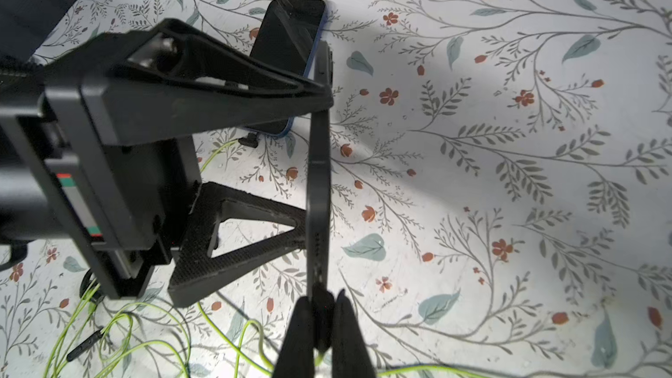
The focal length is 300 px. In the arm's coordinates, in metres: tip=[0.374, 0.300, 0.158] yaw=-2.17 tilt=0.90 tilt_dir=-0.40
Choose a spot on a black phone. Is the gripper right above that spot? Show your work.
Black phone: pixel (294, 17)
Going straight down, the gripper lands at: (329, 315)
Offset right in the image: about -0.066 m
Offset up in the image: about 0.251 m
Image right, in the arm's axes = (cos(yaw), sin(yaw)) = (cos(-2.17), sin(-2.17)) = (-0.564, -0.826)
Image up, in the arm's axes = (-sin(yaw), cos(yaw)) = (0.826, -0.564)
Move = offset right * image right + offset up * image up = -0.066 * (-0.564, -0.826) + 0.251 * (0.826, -0.564) = (0.245, -0.087) m
New position = tip + move = (0.374, 0.300) + (0.245, -0.087) = (0.619, 0.213) m
Length of the move = sqrt(0.245^2 + (-0.087)^2) = 0.260 m
Lined up (within 0.02 m)? 0.260 >= 0.02, so no
